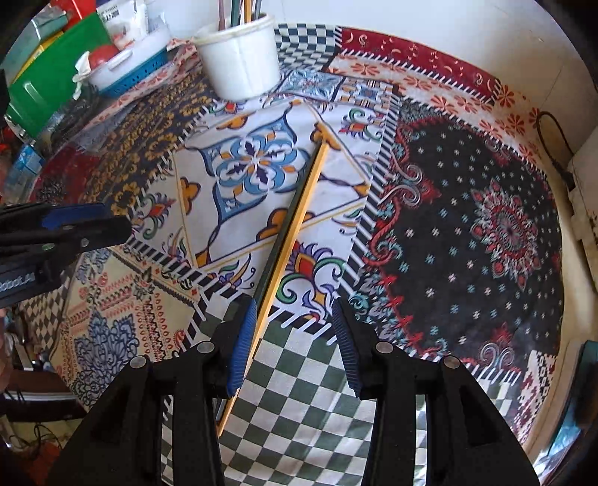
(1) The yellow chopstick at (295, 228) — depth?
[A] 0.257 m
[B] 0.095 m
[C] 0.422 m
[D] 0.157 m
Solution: D
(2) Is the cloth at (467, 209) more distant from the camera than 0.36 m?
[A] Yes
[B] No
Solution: B
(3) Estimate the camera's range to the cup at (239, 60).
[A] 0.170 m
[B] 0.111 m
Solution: A
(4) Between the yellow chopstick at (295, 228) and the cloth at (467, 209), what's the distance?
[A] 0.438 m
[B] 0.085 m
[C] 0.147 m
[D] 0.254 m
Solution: C
